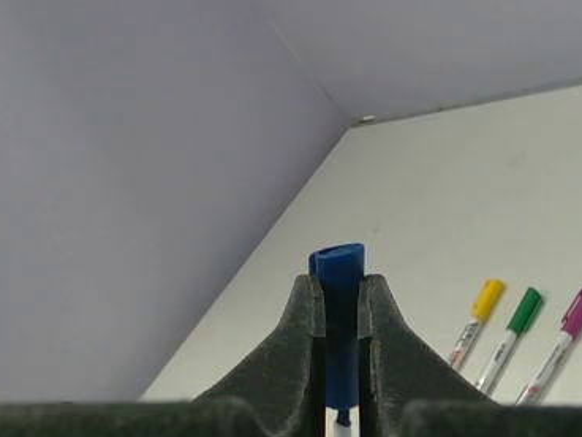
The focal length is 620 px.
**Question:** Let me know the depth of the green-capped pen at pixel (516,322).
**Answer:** 46.6 cm

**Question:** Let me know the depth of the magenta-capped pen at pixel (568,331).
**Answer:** 42.9 cm

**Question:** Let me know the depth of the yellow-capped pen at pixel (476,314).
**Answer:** 50.0 cm

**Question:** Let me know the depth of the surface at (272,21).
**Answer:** 95.1 cm

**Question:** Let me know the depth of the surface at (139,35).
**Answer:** 83.9 cm

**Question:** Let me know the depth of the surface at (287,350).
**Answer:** 9.7 cm

